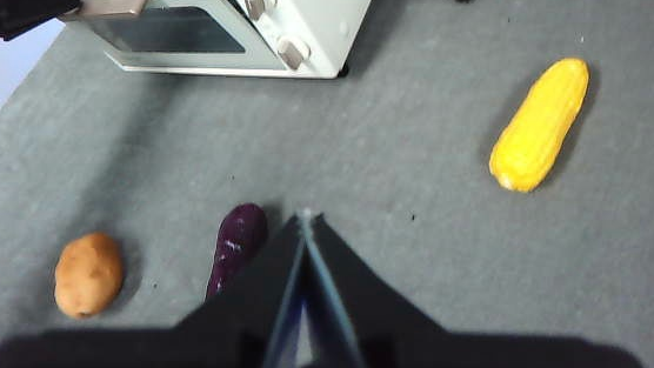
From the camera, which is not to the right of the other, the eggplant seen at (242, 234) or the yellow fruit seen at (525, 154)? the eggplant
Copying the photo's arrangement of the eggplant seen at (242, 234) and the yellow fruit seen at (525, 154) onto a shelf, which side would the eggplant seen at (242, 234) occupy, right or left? left
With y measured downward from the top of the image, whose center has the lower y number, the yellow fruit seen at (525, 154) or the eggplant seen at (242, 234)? the yellow fruit
